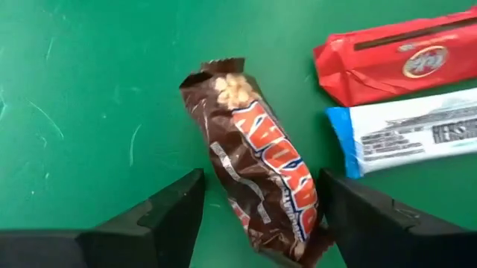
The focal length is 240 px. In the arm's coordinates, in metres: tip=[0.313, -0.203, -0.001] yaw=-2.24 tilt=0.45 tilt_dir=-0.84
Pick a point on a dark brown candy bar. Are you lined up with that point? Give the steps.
Dark brown candy bar: at (261, 179)
Where the gripper would land: (262, 178)
Gap right in the image ≈ -0.004 m
Gap up in the image ≈ 0.002 m
Image right, in the arm's axes = (cos(yaw), sin(yaw)) = (cos(-2.24), sin(-2.24)) = (-0.620, -0.784)
Image up, in the arm's axes = (-sin(yaw), cos(yaw)) = (0.784, -0.620)
Move = gap right * image right + gap up * image up = -0.004 * (-0.620, -0.784) + 0.002 * (0.784, -0.620) = (0.004, 0.002) m
Target = tip + move = (0.313, -0.203) + (0.004, 0.002) = (0.317, -0.201) m
Distance to move = sqrt(0.004^2 + 0.002^2) = 0.004 m
Lined up (within 0.02 m)? 0.004 < 0.02, so yes
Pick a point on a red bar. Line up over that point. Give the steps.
Red bar: at (395, 62)
Where the gripper would land: (262, 178)
Gap right in the image ≈ 0.059 m
Gap up in the image ≈ 0.052 m
Image right, in the arm's axes = (cos(yaw), sin(yaw)) = (cos(-2.24), sin(-2.24)) = (-0.620, -0.784)
Image up, in the arm's axes = (-sin(yaw), cos(yaw)) = (0.784, -0.620)
Move = gap right * image right + gap up * image up = 0.059 * (-0.620, -0.784) + 0.052 * (0.784, -0.620) = (0.004, -0.078) m
Target = tip + move = (0.313, -0.203) + (0.004, -0.078) = (0.317, -0.281) m
Distance to move = sqrt(0.004^2 + (-0.078)^2) = 0.078 m
Already lined up (within 0.02 m)? 0.078 >= 0.02, so no
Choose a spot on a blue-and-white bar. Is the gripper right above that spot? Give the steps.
Blue-and-white bar: at (410, 134)
Where the gripper would land: (262, 178)
Gap right in the image ≈ 0.066 m
Gap up in the image ≈ 0.020 m
Image right, in the arm's axes = (cos(yaw), sin(yaw)) = (cos(-2.24), sin(-2.24)) = (-0.620, -0.784)
Image up, in the arm's axes = (-sin(yaw), cos(yaw)) = (0.784, -0.620)
Move = gap right * image right + gap up * image up = 0.066 * (-0.620, -0.784) + 0.020 * (0.784, -0.620) = (-0.025, -0.064) m
Target = tip + move = (0.313, -0.203) + (-0.025, -0.064) = (0.288, -0.267) m
Distance to move = sqrt((-0.025)^2 + (-0.064)^2) = 0.069 m
Lined up (within 0.02 m)? 0.069 >= 0.02, so no
